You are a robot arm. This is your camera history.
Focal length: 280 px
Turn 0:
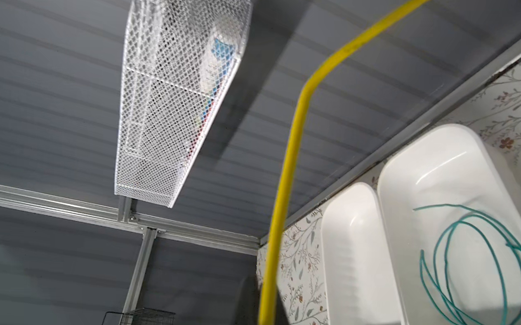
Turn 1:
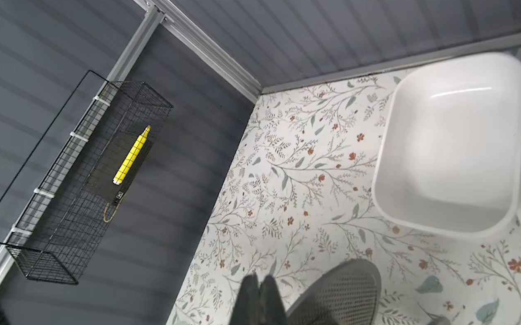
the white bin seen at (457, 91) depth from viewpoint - 43.2 cm.
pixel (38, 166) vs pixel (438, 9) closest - Pixel (438, 9).
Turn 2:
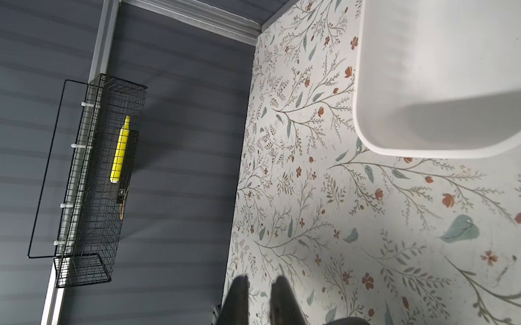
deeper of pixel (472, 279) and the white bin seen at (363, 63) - The white bin seen at (363, 63).
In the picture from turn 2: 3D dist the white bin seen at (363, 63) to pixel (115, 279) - 70.4 cm.
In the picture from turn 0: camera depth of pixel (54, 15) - 36.3 cm.
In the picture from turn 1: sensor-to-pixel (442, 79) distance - 43.2 cm.
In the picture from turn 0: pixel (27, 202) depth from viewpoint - 81.9 cm.
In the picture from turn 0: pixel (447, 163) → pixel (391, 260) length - 15.4 cm.
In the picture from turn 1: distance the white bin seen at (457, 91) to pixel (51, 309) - 87.7 cm.
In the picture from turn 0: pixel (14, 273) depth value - 75.9 cm.
